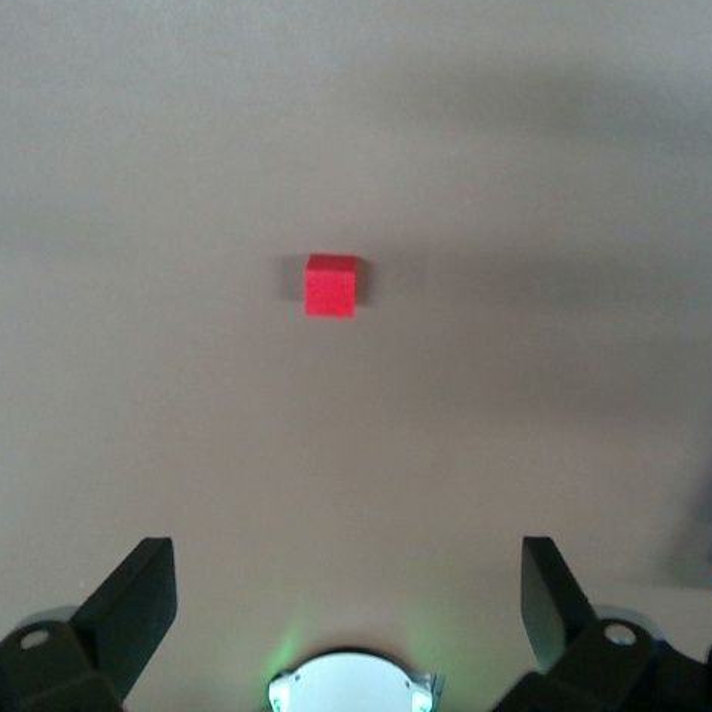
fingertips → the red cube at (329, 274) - 26.4cm
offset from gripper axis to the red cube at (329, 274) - left 2.9cm; up 9.4cm
